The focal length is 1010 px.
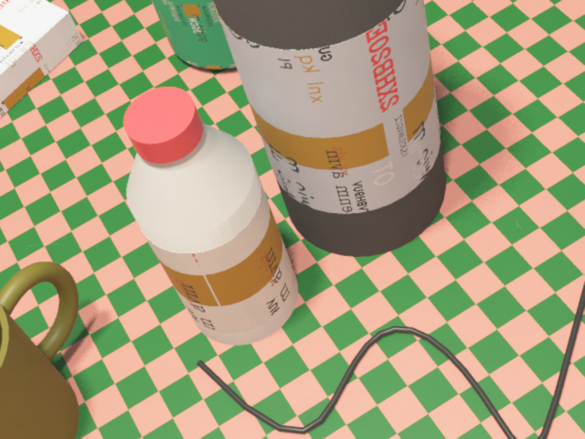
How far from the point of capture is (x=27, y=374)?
1.484 feet

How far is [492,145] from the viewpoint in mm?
550

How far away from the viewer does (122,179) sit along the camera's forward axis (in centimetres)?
58.9

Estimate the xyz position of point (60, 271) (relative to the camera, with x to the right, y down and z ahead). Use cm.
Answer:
(-11.2, 2.5, 48.7)

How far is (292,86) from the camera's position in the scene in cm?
42.1

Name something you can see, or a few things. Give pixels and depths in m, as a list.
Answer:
- mug (30,370): 0.456 m

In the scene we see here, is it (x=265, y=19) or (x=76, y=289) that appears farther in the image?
(x=76, y=289)

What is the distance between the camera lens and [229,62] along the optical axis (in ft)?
2.00

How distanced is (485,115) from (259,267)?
17.5cm

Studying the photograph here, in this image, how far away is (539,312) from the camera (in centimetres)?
48.8

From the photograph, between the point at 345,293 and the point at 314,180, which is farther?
the point at 345,293

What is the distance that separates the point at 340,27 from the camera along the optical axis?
393 millimetres

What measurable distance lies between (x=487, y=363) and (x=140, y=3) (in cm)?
34.8

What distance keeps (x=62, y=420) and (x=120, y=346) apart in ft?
0.18

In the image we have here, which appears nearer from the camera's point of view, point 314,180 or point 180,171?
point 180,171

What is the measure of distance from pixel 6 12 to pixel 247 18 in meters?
0.31

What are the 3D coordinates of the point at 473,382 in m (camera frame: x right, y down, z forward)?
(0.085, 0.076, 0.471)

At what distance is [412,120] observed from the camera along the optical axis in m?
0.46
